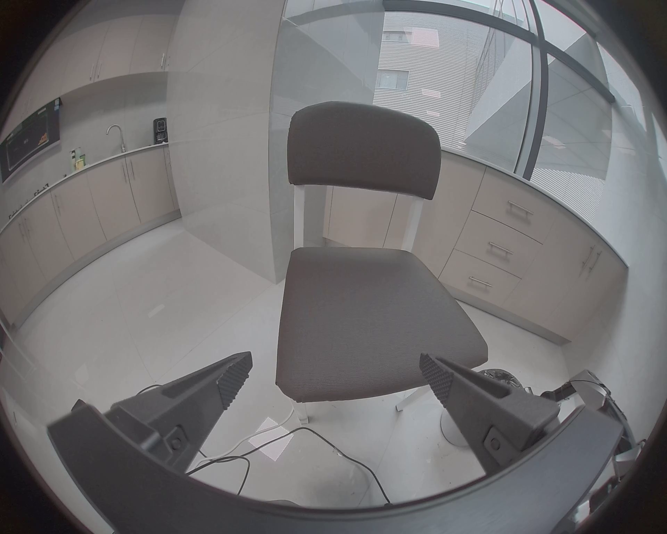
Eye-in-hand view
I'd like the distance from the camera to the spot at pixel x=395, y=386.
a) 0.21 m
b) 0.46 m
Answer: a
Nearer to camera: the spot at pixel x=229, y=149, or the spot at pixel x=483, y=312?
a) the spot at pixel x=229, y=149
b) the spot at pixel x=483, y=312
Answer: a
what is distance of the spot at pixel x=285, y=401 to the camera
a) 0.33 m
b) 0.51 m
Answer: b
Estimate the camera's range to the spot at pixel x=389, y=229.
a) 0.99 m
b) 0.47 m
c) 0.23 m
Answer: a
At what distance from the camera does the spot at pixel x=232, y=158 appear?
a) 0.38 m
b) 0.66 m
Answer: b
What is the distance between the camera and the spot at pixel x=208, y=157?
a) 1.48 m
b) 0.37 m
c) 0.74 m
d) 2.96 m
Answer: c
how far is the spot at pixel x=285, y=401 from the spot at pixel x=208, y=157 in real life
a) 0.49 m
b) 0.76 m
c) 1.16 m
Answer: c
